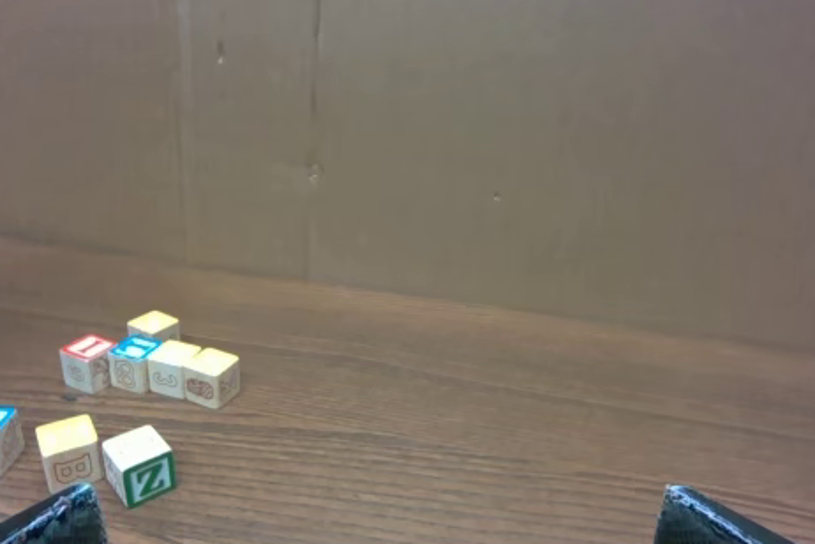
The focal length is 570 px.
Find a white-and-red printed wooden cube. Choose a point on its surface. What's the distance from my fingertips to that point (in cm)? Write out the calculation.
Where the fingertips would meet: pixel (374, 517), depth ≈ 9.5 cm
White-and-red printed wooden cube: pixel (85, 362), depth ≈ 41.5 cm
Forward = object depth - fingertip depth = 41.5 - 9.5 = 32.0 cm
Right of the fingertips ≈ -21.1 cm
Down from the fingertips ≈ 0.6 cm
Straight-line distance = √(forward² + right² + down²) = √(32.0² + (-21.1)² + 0.6²) = 38.3 cm
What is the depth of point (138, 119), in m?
0.61
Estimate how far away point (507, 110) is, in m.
0.55
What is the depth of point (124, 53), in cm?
58.5
